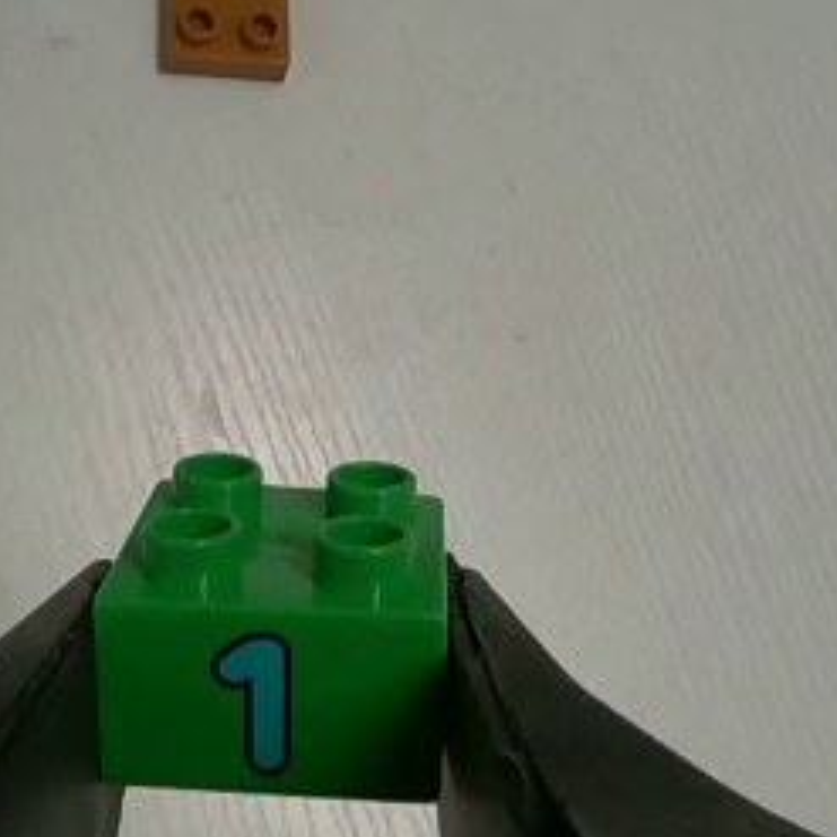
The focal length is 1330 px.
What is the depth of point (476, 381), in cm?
34.0
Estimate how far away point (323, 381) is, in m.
0.331
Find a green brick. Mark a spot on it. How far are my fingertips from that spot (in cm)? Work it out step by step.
Where the fingertips would meet: at (283, 598), depth ≈ 14.9 cm
Green brick: at (266, 615), depth ≈ 11.8 cm
Forward = object depth - fingertip depth = 11.8 - 14.9 = -3.1 cm
Right of the fingertips ≈ 0.0 cm
Down from the fingertips ≈ -0.2 cm
Distance = √(forward² + right² + down²) = √((-3.1)² + 0.0² + (-0.2)²) = 3.1 cm
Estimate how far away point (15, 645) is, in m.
0.118
